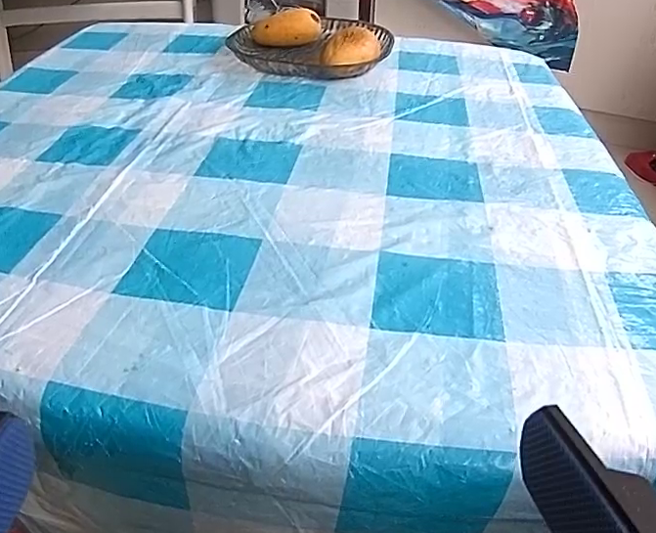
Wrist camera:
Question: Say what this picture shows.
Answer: A gripper faces a table covered with a checked plastic cloth, with a dish of fruit near the far edge.

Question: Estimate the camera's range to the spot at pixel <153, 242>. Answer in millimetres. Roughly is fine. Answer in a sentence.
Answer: The z-distance from the camera to the spot at pixel <153, 242> is 280 millimetres.

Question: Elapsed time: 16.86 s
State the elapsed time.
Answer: 16.86 s

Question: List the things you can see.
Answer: A checked tablecloth on a table, a dish holding two yellow-orange fruits, part of a white chair, a colorful item at the back, a red object on the floor and two gripper fingers.

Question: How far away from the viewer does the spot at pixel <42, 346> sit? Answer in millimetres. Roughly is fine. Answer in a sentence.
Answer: The scene depth at the spot at pixel <42, 346> is 214 millimetres.

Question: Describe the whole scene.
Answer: A table draped in a shiny, creased blue-and-white checked cloth fills most of the view, with a dark glassy dish of two yellow-orange fruits at its far end. Part of a white chair shows behind it on the left, and something brightly colored and a red object are on the right. The dark tips of a gripper poke in at the lower corners.

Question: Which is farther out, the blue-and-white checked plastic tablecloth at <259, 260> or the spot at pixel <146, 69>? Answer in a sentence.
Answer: Of the blue-and-white checked plastic tablecloth at <259, 260> and the spot at pixel <146, 69>, the one farther from the camera is the spot at pixel <146, 69>.

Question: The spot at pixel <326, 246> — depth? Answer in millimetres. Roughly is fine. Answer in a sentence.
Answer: The photo places the spot at pixel <326, 246> at a depth of 283 millimetres.

